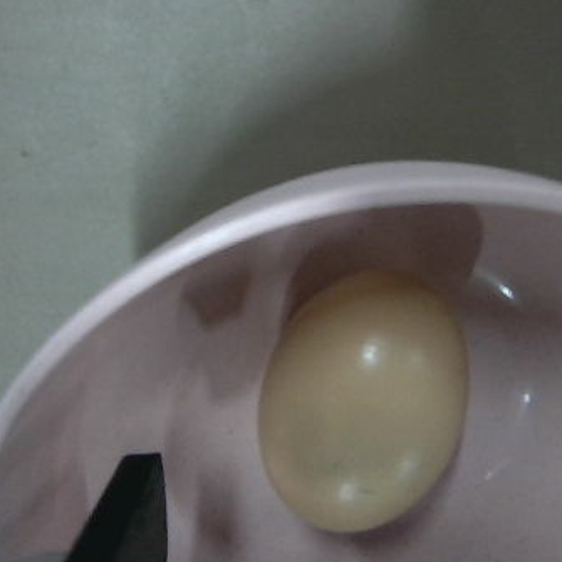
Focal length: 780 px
What's the depth of the egg at (x=364, y=401) in this frame, in inches? 6.2
Teleop here, how wide is the egg at (x=364, y=401) so I can set the jaws, in inches? 1.7
